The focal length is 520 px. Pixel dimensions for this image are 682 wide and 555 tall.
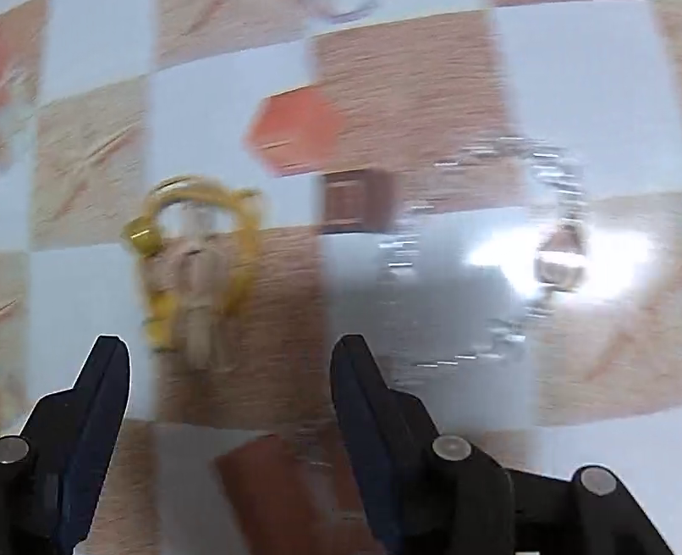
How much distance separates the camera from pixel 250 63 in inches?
6.83

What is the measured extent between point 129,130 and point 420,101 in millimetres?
110

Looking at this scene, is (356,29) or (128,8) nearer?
(356,29)

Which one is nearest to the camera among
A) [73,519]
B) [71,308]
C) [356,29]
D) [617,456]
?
[73,519]

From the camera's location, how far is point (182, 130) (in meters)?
0.178

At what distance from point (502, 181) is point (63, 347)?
0.172 meters

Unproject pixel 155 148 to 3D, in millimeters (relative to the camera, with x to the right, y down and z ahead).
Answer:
(-68, -47, 180)

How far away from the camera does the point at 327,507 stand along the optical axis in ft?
0.526

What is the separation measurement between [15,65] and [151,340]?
0.155 metres

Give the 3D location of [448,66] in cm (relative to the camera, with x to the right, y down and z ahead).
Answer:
(3.7, -6.7, 15.8)

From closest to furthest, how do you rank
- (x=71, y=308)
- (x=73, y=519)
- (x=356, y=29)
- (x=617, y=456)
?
(x=73, y=519) < (x=617, y=456) < (x=356, y=29) < (x=71, y=308)

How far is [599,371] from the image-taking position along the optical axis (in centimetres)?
14.5

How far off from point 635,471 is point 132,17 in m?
0.254

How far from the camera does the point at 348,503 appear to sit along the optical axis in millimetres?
159

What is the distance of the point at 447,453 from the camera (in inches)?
3.23

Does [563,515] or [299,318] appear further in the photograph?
[299,318]

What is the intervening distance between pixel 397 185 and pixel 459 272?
0.033 metres

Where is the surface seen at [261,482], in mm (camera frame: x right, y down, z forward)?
(-24, 69, 165)

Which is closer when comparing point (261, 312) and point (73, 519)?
point (73, 519)

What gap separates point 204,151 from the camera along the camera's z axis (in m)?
0.175

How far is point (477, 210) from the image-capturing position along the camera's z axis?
0.509ft

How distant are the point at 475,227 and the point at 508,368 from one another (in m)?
0.043

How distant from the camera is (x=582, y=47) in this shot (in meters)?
0.148
